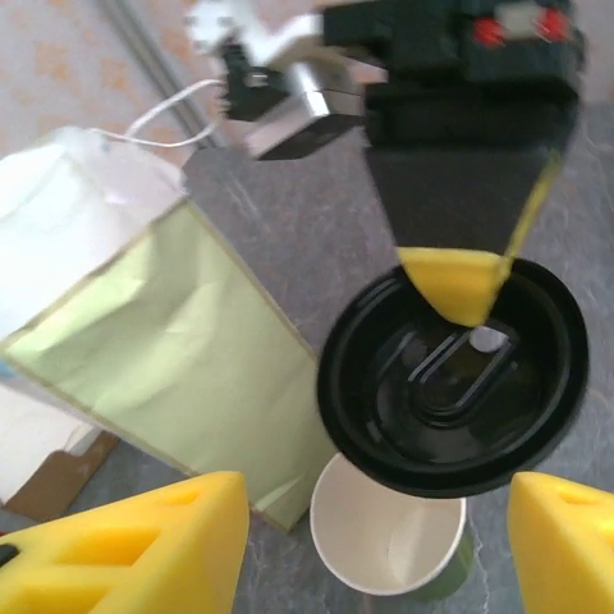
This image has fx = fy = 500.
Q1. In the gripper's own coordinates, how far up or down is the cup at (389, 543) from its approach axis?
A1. Move the gripper 9.3 inches down.

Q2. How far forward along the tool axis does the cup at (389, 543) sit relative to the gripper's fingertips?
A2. Around 7.2 inches to go.

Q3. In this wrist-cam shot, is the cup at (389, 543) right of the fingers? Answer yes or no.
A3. yes

